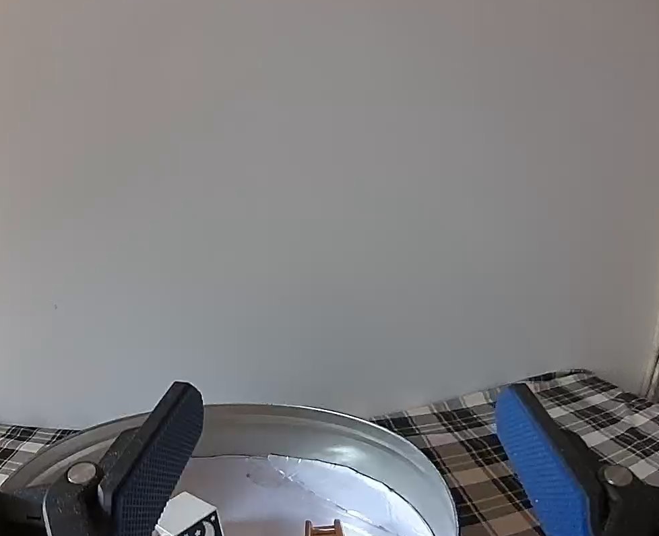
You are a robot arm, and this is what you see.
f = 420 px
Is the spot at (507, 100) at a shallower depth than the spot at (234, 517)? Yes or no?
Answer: no
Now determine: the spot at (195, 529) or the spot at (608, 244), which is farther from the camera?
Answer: the spot at (608, 244)
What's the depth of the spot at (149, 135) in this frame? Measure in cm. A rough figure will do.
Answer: roughly 37 cm
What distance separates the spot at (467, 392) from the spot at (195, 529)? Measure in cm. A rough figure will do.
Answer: roughly 35 cm
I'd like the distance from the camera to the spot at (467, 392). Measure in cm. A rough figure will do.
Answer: roughly 45 cm
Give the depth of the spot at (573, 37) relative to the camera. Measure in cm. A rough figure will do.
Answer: roughly 43 cm
